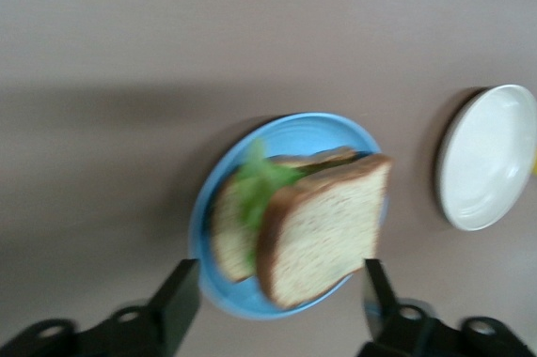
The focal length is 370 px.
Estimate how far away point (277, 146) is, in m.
0.325
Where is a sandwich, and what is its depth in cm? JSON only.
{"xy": [295, 220], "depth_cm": 26.3}
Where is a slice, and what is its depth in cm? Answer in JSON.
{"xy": [321, 225], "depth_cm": 27.7}
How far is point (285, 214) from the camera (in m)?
0.259
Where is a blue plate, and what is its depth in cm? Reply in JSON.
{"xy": [306, 133], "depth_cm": 34.0}
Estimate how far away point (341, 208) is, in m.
0.283
